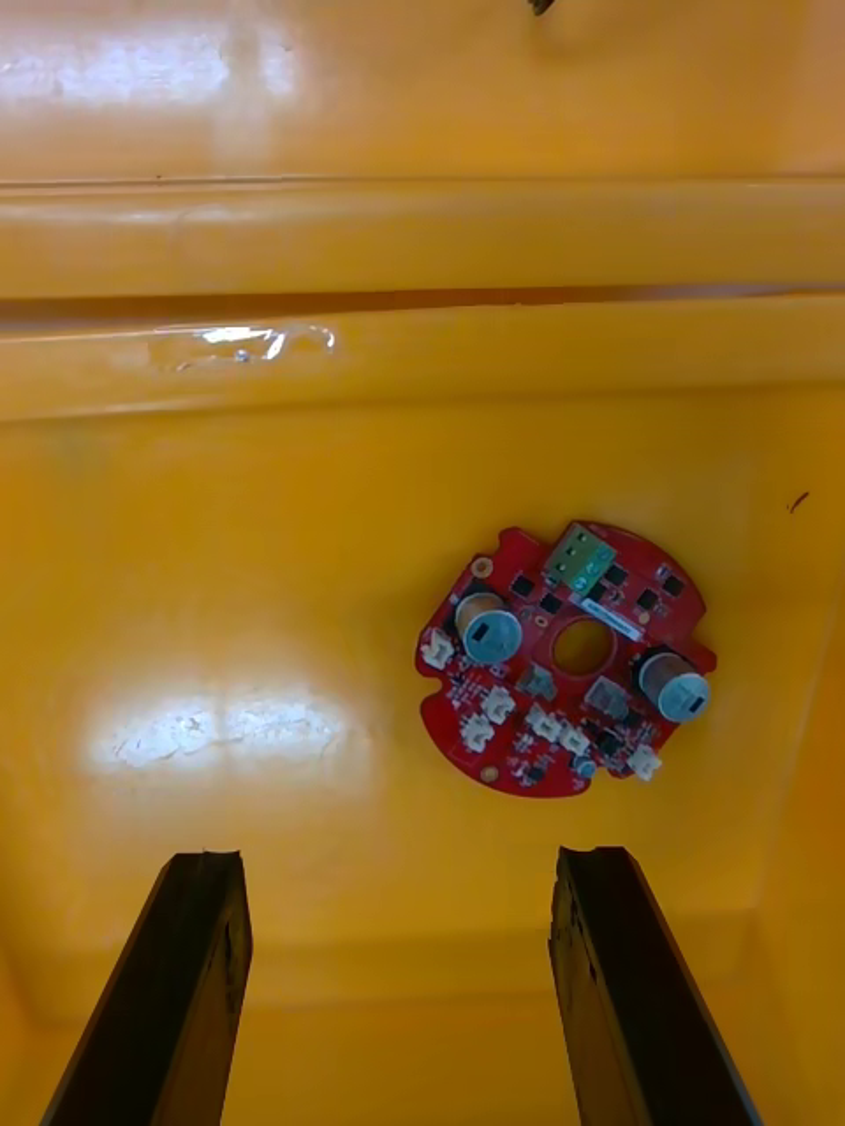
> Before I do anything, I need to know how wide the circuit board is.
Roughly 0.087 m.
